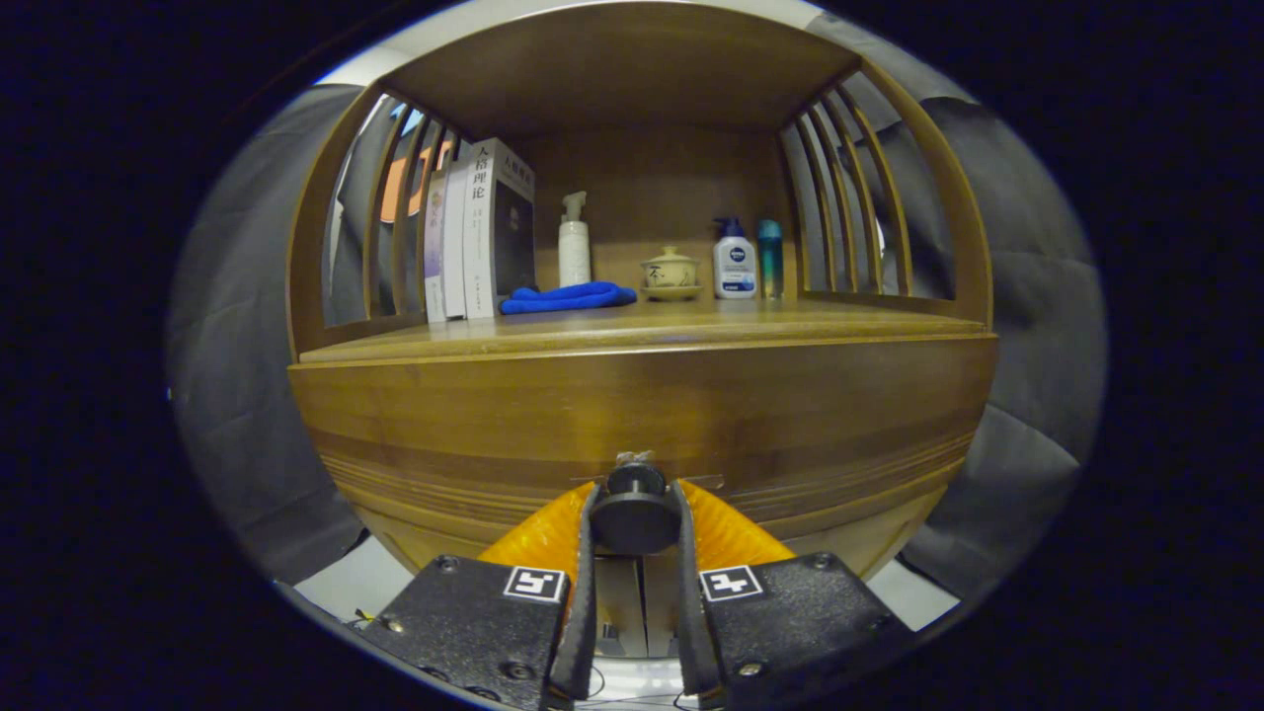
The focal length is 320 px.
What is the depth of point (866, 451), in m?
0.141
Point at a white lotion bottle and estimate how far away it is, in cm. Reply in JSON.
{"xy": [573, 233], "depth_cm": 40.5}
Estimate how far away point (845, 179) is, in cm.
25.9
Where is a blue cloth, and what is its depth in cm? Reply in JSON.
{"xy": [594, 294], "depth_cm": 33.6}
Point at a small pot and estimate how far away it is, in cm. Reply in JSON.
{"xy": [673, 268], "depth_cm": 39.1}
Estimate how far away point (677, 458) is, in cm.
13.9
